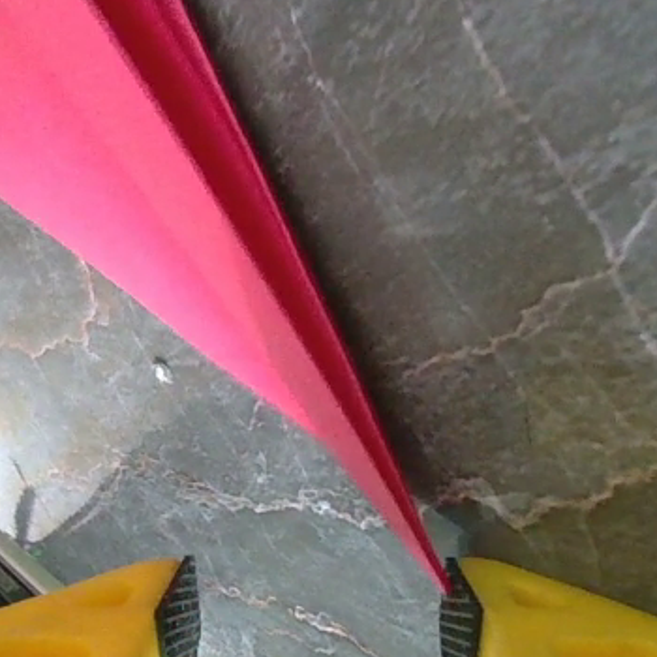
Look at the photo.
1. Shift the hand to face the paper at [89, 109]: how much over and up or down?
The move is 33 mm left and 54 mm up.
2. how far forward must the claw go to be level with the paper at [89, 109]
Estimated 39 mm.
